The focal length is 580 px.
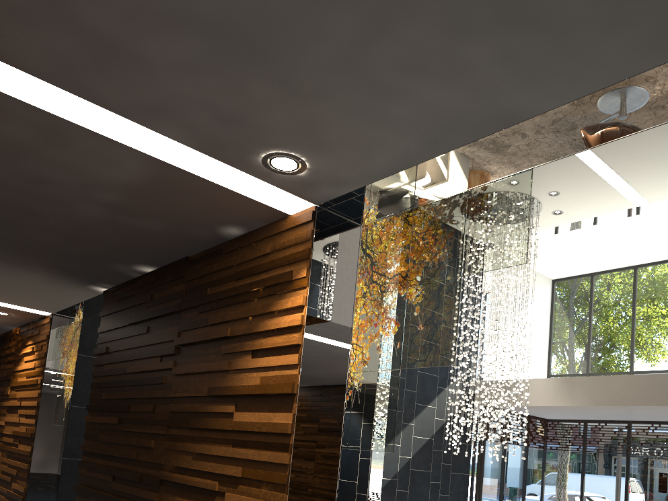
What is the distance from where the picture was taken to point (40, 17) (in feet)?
6.26

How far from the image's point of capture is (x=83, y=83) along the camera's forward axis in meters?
2.20

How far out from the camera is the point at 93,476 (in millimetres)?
4195

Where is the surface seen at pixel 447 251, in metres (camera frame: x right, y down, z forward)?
(0.73, 0.01, 3.87)

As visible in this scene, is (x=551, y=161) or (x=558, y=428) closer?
(x=551, y=161)

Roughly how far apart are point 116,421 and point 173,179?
7.15ft

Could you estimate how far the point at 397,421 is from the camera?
9161 mm

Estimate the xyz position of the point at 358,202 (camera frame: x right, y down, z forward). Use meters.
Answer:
(0.11, -0.22, 2.87)

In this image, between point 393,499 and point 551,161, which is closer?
point 551,161

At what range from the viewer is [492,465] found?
10.7 meters

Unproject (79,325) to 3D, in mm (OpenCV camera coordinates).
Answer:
(-2749, 790, 6234)

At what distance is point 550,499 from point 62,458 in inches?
387

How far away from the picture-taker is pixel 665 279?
11.4 m

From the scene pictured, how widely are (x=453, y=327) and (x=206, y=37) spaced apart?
2.31m

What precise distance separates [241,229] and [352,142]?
3.81 ft

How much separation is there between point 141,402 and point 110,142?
79.1 inches

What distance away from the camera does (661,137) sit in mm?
7855

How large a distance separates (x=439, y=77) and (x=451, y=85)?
0.05 meters

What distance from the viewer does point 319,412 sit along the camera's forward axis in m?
2.70

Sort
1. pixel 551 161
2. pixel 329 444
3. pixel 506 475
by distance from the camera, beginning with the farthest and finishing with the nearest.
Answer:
pixel 506 475 > pixel 329 444 > pixel 551 161

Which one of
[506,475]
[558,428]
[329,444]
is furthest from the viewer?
[558,428]

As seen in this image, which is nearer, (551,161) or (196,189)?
(551,161)

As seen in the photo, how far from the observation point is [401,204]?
9.36ft
